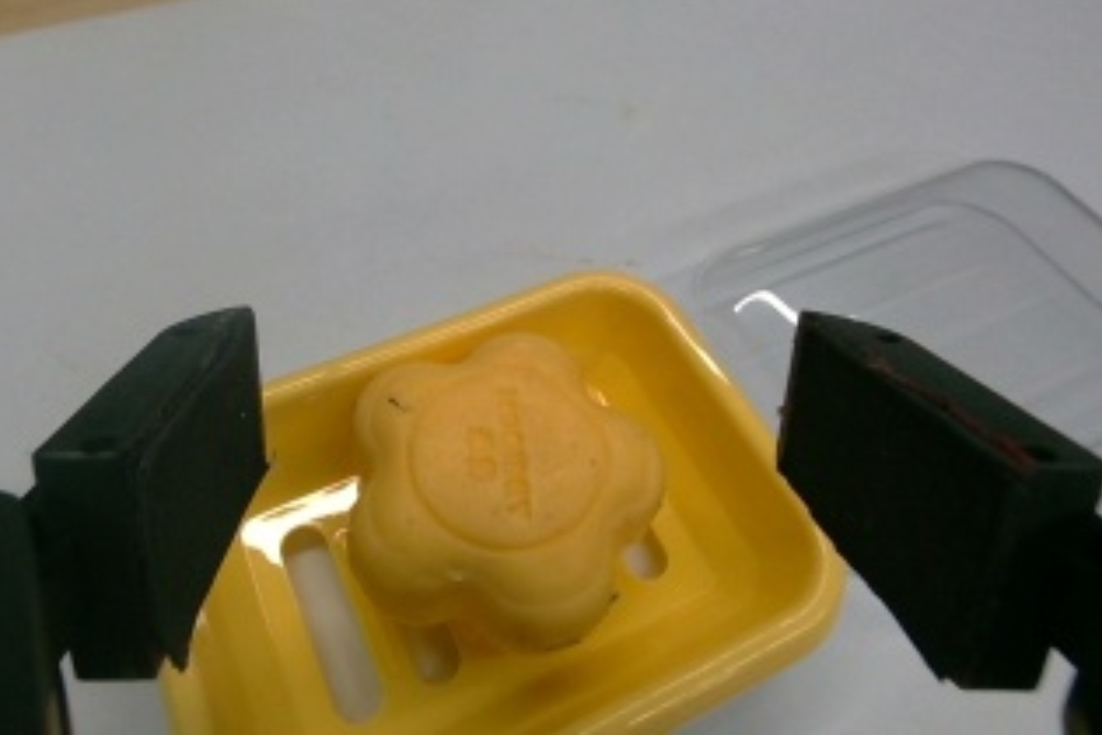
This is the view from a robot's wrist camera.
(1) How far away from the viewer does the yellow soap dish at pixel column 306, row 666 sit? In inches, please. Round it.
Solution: Around 6 in.
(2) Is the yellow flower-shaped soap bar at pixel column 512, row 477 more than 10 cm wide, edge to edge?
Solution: No.
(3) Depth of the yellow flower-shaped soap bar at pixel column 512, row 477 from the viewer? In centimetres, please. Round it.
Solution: Around 14 cm.
